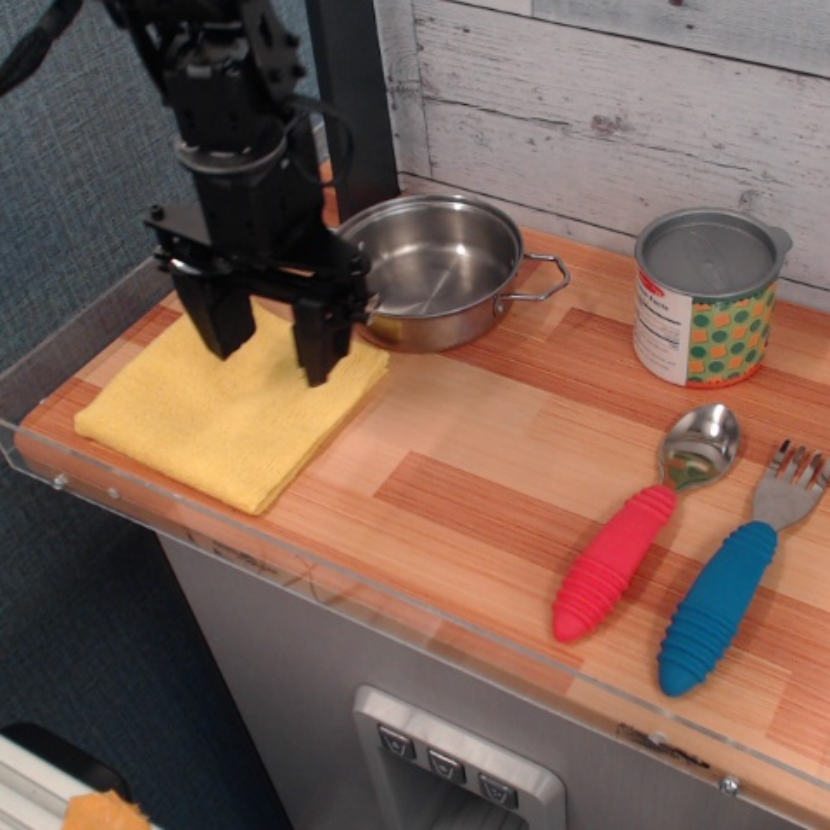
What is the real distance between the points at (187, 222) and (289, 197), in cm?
4.9
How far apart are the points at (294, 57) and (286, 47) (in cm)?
1.2
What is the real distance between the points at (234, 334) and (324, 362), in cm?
5.6
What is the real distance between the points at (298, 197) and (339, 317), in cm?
5.1
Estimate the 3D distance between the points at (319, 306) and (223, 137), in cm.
7.5
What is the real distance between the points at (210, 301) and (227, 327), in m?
0.021
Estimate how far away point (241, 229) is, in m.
0.413
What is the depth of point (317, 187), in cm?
44.1
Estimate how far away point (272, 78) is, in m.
0.374
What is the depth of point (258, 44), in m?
0.358
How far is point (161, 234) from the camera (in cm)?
44.5
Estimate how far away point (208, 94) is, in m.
0.372
